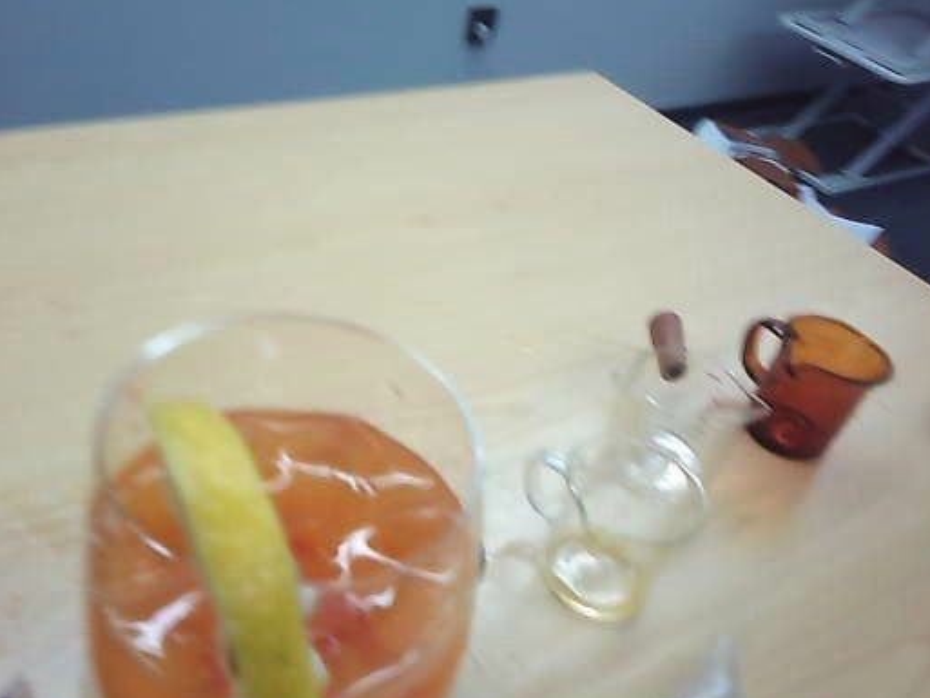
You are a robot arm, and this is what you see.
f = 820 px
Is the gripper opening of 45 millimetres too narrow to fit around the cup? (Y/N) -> Y
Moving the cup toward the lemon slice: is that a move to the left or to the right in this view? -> Left
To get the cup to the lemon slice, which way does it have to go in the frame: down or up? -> Down
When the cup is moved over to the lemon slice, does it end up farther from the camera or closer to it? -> Closer
